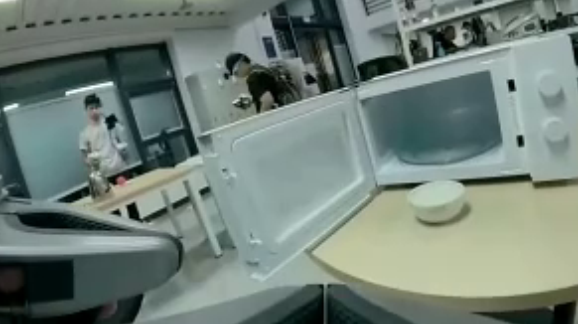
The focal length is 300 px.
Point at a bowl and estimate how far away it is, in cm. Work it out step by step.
Pixel: (437, 203)
Opposite edges: (410, 202), (463, 202)
Size in pixels = 463 − 410 = 53 px
True size ≈ 8.9 cm
Depth = focal length × true size / size in pixels = 300 × 8.9 / 53 = 50.4 cm
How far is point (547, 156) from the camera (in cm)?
45.4
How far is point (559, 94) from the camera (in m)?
0.412
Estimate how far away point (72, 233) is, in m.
0.113
